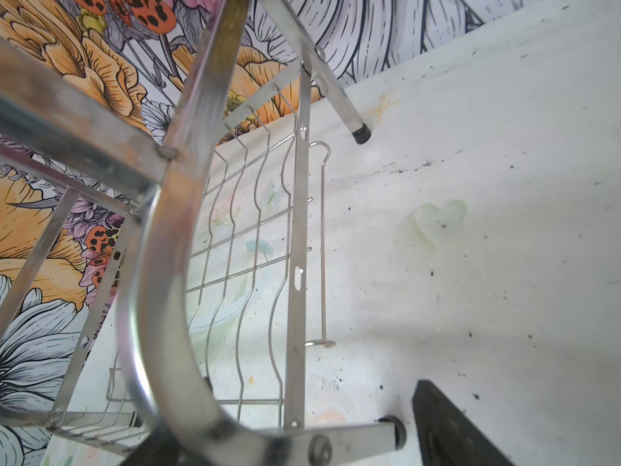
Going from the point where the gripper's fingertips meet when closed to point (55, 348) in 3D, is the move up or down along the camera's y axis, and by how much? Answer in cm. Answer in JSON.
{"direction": "down", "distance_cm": 15.3}

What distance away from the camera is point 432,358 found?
148 millimetres

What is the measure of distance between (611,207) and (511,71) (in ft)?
0.38

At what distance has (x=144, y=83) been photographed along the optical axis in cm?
40.9

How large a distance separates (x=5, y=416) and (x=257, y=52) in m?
0.42

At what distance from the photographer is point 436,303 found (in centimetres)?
15.9

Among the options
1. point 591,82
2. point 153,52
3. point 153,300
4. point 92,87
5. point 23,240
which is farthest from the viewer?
point 23,240

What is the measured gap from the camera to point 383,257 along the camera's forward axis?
19.4cm

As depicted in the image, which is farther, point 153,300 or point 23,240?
point 23,240

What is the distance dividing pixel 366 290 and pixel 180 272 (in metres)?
0.15

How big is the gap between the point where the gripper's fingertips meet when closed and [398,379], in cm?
8.7

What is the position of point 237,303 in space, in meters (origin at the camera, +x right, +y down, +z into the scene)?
(-0.077, 0.072, 0.275)

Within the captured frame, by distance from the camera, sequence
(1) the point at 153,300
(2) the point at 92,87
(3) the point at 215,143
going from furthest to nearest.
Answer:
(2) the point at 92,87
(3) the point at 215,143
(1) the point at 153,300

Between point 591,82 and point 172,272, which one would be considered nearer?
point 172,272

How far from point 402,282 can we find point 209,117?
0.15 metres

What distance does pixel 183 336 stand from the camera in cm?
6.4

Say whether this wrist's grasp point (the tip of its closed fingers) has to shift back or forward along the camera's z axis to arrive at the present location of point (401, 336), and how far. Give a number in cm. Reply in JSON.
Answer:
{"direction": "forward", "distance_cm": 7.2}

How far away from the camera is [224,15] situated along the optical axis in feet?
0.38

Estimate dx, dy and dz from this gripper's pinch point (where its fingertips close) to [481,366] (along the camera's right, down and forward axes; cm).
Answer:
(9.0, 1.1, 4.2)

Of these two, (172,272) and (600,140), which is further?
(600,140)

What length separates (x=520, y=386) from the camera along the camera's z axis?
0.398ft

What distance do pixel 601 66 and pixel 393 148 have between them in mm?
126

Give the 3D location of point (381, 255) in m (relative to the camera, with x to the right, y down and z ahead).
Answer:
(0.053, 0.017, 0.196)

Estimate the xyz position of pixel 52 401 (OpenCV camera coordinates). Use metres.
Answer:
(-0.494, 0.302, 0.489)

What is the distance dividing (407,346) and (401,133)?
16.6cm

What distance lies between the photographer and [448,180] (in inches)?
7.40

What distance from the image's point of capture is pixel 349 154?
0.26 metres
